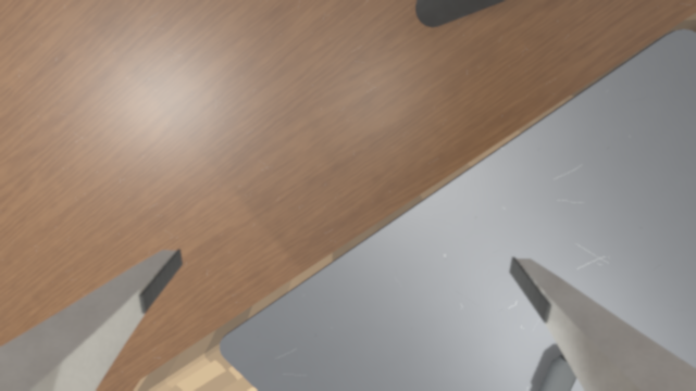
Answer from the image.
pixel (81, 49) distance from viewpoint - 40 inches
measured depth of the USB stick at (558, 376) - 9 inches
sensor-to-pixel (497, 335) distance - 9 inches
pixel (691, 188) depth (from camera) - 8 inches
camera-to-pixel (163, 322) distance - 50 inches
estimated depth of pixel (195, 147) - 43 inches
